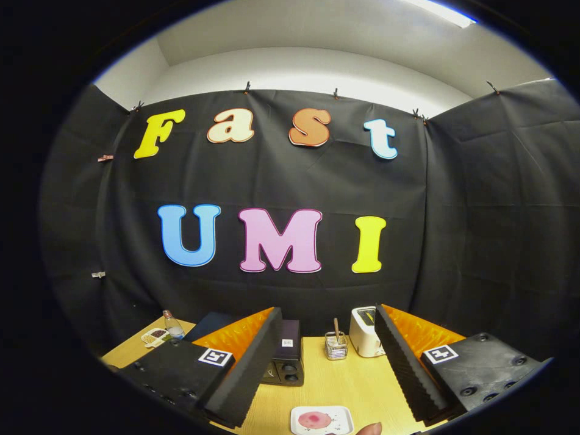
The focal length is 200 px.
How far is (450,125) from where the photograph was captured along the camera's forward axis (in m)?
0.681

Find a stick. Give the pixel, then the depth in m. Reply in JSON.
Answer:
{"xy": [336, 326], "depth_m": 0.669}

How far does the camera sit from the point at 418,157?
0.871 meters

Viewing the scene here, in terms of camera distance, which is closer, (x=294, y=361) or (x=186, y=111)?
(x=294, y=361)

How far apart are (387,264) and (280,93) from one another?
117.7 cm

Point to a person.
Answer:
(369,431)

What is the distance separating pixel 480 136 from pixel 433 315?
3.636 feet

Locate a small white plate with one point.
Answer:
[321, 420]

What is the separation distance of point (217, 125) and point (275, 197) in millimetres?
553

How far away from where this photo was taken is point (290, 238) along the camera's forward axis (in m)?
0.843

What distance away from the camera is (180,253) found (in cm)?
83.2

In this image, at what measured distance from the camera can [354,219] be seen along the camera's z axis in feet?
2.793

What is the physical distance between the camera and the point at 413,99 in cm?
91.4

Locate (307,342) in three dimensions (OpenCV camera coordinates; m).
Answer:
(0.043, 0.686, 0.759)

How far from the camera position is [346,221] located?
851 millimetres

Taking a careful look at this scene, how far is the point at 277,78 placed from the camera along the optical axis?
90.0 cm

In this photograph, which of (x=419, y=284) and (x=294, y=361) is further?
(x=419, y=284)

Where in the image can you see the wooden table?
(349, 381)

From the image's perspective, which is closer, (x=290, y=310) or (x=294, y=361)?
(x=294, y=361)

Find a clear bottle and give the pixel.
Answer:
[172, 325]

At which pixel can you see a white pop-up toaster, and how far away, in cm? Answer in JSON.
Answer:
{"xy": [364, 331], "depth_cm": 55.2}

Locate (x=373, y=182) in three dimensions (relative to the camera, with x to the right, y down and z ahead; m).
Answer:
(0.392, -0.194, 0.863)

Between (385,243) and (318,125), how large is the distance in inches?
29.33
